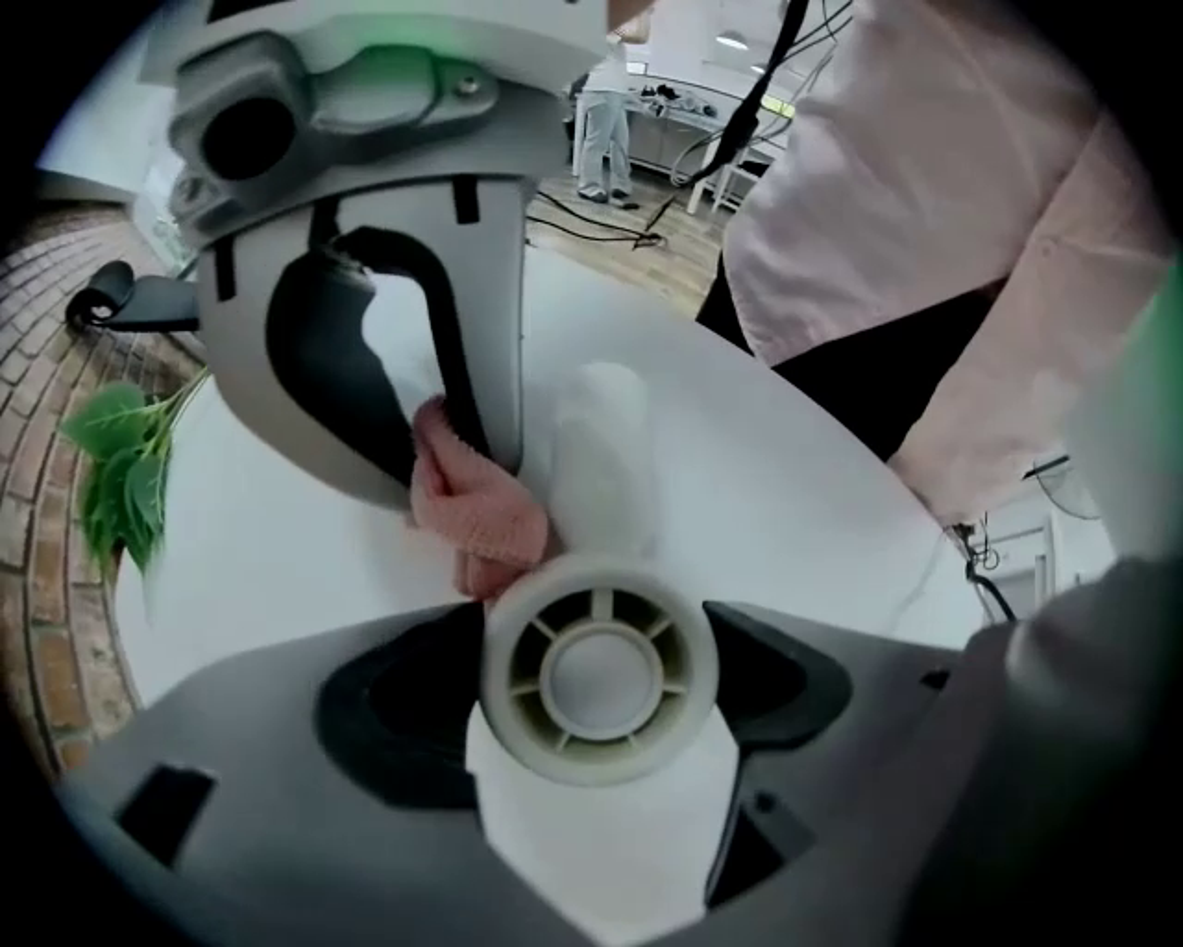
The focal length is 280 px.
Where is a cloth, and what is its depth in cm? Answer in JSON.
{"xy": [485, 509], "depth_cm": 7.4}
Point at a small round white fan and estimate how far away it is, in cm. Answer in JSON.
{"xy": [596, 672], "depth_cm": 7.3}
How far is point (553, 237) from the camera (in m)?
1.135
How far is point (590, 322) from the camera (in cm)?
15.6
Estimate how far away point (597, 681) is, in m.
0.072
